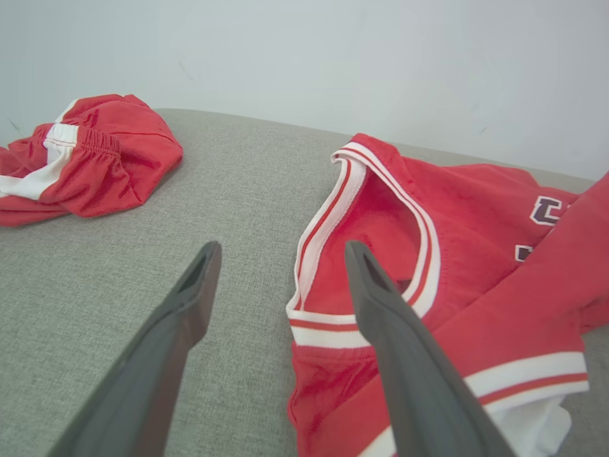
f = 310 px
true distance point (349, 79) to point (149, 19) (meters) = 0.388
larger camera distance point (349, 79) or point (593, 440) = point (349, 79)
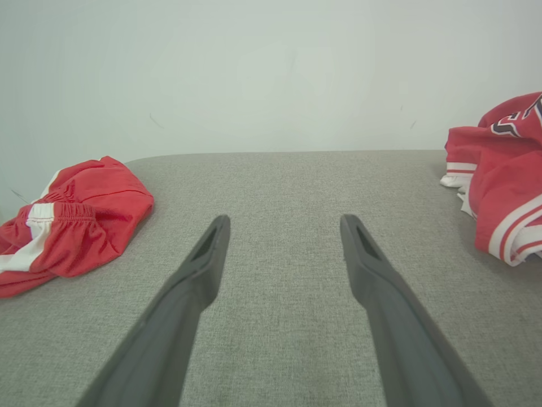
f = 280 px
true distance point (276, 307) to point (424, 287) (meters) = 0.119
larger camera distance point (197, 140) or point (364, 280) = point (197, 140)
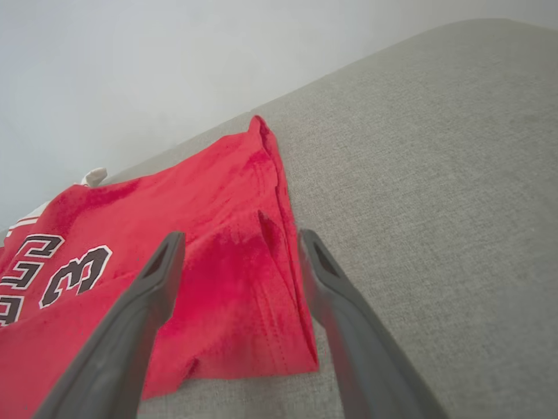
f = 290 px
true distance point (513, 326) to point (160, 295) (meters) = 0.138
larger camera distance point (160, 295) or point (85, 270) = point (85, 270)
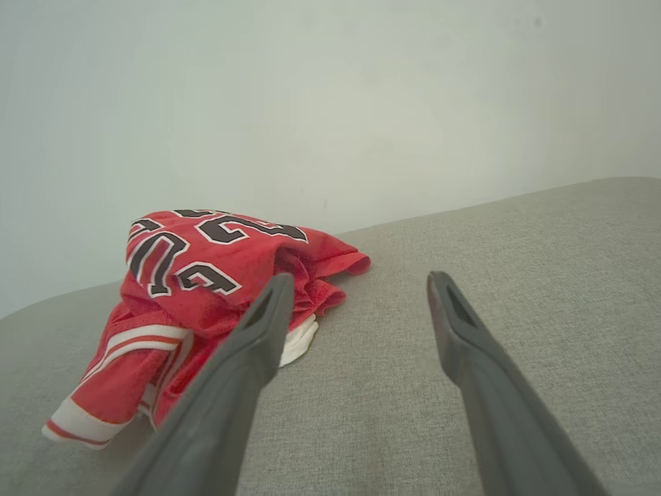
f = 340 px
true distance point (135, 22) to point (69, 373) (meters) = 0.526
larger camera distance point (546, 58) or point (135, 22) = point (135, 22)
